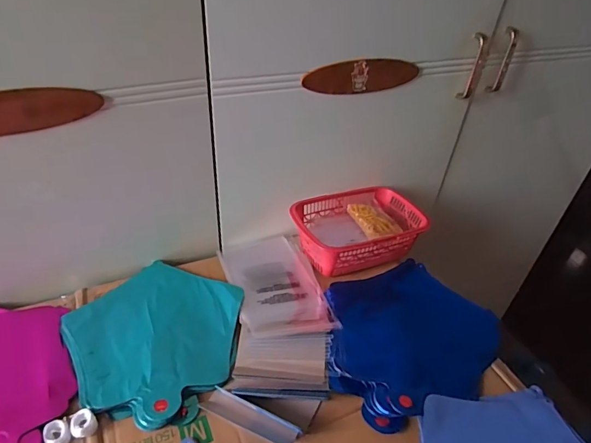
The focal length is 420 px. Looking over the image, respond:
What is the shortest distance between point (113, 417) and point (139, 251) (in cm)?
28.6

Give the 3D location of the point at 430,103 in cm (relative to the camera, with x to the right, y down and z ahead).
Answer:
(23.6, -20.6, 74.2)

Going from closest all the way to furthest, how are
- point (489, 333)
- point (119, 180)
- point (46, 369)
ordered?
point (46, 369) < point (489, 333) < point (119, 180)

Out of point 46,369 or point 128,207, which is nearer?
point 46,369

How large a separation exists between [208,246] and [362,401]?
36.8 cm

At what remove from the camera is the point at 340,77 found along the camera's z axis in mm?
626

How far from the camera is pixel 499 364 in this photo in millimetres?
577

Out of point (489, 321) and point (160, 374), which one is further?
point (489, 321)

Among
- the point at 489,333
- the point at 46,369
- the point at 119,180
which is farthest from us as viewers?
the point at 119,180

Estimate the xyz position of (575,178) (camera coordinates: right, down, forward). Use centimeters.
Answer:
(99.4, -15.3, 151.0)

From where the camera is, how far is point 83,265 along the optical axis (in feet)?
2.146

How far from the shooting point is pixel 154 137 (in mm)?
698

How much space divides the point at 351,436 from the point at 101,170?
52.9 cm

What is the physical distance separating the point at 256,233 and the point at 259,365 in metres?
0.292

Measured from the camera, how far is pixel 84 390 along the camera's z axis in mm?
494

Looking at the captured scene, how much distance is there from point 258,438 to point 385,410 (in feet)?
0.506

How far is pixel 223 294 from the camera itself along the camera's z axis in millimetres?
628

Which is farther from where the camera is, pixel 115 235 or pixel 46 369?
pixel 115 235

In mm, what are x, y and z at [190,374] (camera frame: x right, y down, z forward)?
(-133, 193, 517)

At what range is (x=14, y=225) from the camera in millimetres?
593

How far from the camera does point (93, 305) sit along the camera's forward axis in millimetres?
603

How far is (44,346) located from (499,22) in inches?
32.75

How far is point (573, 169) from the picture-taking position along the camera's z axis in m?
1.508
